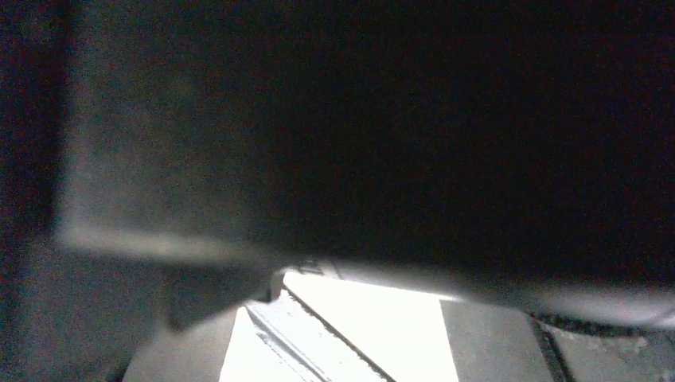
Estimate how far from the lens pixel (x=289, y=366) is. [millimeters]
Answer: approx. 385 millimeters
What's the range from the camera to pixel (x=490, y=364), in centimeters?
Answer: approx. 8.9 centimeters
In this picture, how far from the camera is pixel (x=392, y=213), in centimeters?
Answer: approx. 3.9 centimeters
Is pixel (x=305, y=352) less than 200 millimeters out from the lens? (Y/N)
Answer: N
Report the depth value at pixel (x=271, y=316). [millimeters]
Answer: approx. 394 millimeters
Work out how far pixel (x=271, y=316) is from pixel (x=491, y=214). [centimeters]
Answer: approx. 39.4 centimeters
